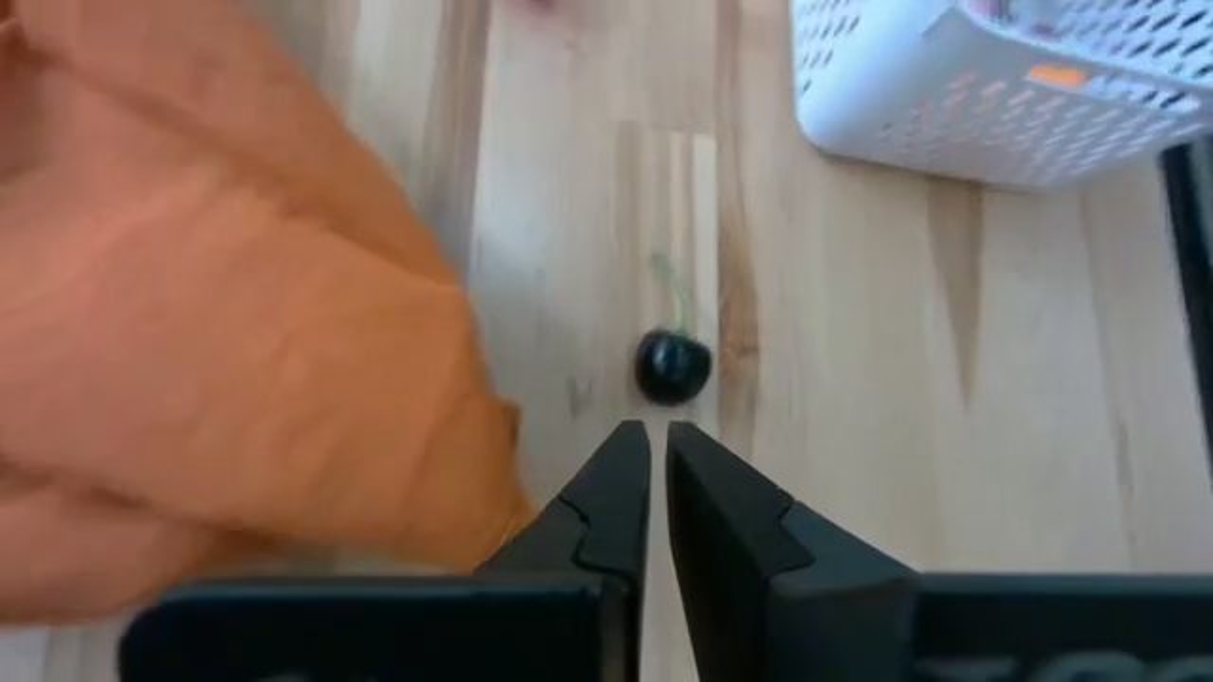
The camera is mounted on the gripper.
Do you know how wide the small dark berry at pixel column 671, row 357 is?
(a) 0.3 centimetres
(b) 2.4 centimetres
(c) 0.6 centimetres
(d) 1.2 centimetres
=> (b)
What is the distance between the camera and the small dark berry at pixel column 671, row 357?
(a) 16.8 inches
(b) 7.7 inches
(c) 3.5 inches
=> (b)
